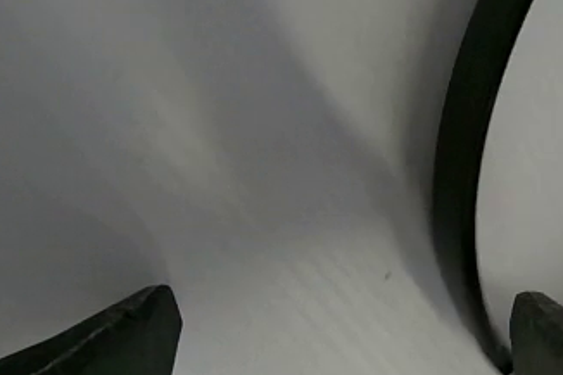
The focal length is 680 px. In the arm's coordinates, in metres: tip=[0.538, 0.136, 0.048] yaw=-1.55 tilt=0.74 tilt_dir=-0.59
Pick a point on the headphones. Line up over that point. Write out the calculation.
Headphones: at (451, 152)
Spot straight below the gripper: (299, 269)
Error right in the picture ~ 0.040 m
Error up in the picture ~ 0.027 m
Picture right, in the arm's axes = (cos(yaw), sin(yaw)) = (cos(-1.55), sin(-1.55)) = (0.021, -1.000)
Picture up, in the arm's axes = (-sin(yaw), cos(yaw)) = (1.000, 0.021)
Move = error right * picture right + error up * picture up = 0.040 * (0.021, -1.000) + 0.027 * (1.000, 0.021) = (0.028, -0.039) m
Target = tip + move = (0.538, 0.136) + (0.028, -0.039) = (0.566, 0.097) m
Length of the move = sqrt(0.028**2 + (-0.039)**2) = 0.048 m
Lined up before moving (within 0.02 m)? 0.048 >= 0.02, so no
